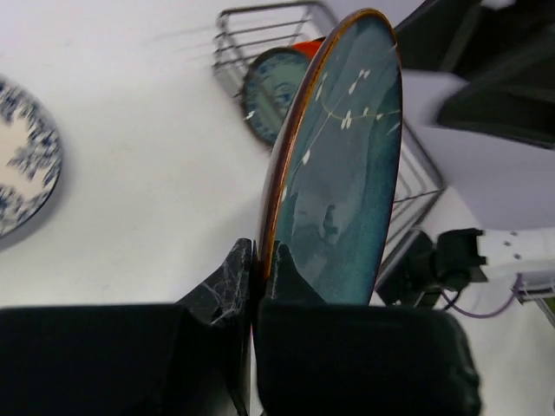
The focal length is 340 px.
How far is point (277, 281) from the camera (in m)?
0.097
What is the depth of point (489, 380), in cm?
64.7
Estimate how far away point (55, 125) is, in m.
0.410
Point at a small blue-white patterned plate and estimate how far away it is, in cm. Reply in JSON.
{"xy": [270, 94], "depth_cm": 53.6}
